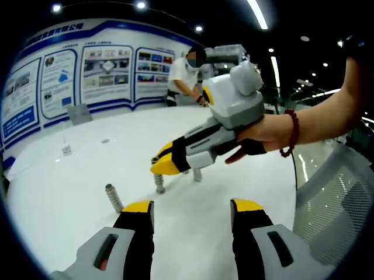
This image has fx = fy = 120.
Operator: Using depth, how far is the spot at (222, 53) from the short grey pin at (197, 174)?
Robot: 101.7 in.
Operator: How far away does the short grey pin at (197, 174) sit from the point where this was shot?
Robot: 10.1 in.
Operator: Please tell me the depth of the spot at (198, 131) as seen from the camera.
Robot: 7.6 in.
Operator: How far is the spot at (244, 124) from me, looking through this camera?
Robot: 5.4 in.
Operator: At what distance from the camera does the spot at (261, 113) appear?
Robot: 5.4 in.
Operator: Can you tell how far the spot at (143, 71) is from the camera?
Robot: 77.9 in.
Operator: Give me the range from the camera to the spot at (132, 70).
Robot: 71.7 in.
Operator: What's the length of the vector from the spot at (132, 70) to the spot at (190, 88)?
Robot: 48.8 in.
